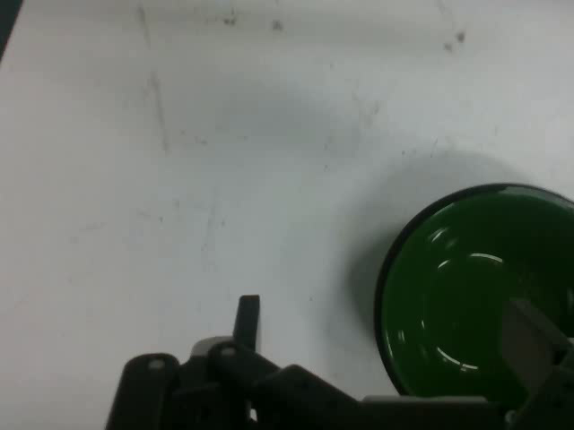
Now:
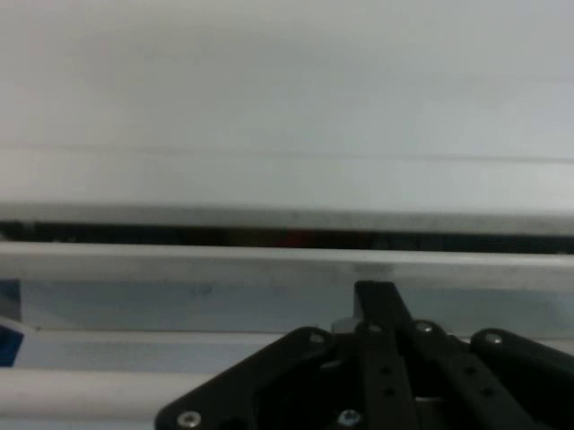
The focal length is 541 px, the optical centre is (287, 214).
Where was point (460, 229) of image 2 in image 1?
out of view
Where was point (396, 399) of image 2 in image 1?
on the gripper
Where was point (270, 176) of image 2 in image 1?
out of view
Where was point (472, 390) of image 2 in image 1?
on the gripper
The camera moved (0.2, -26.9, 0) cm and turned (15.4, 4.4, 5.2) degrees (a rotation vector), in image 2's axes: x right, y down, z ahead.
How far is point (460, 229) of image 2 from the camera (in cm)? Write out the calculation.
In image 1: out of view, so can't triangulate
Depth ≈ 18.5 cm
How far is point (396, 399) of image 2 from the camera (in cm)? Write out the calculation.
In image 1: it moves with the camera, so can't triangulate
Depth ≈ 10.2 cm
